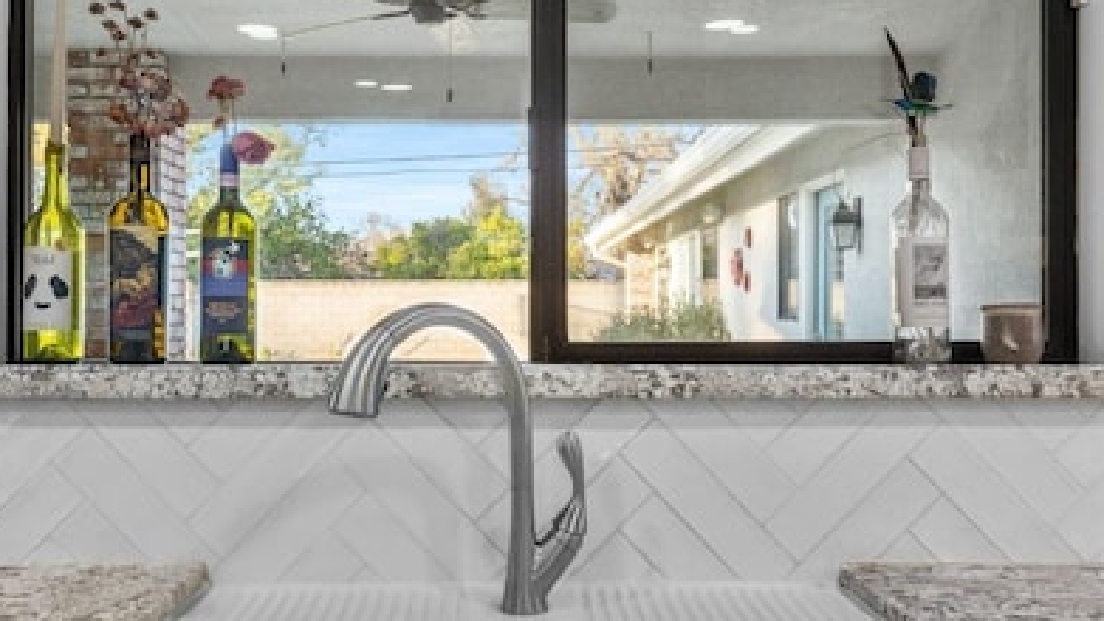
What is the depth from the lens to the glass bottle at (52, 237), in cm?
160.2
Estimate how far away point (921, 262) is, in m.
1.578
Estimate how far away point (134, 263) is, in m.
1.594
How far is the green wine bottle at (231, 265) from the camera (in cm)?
160.3
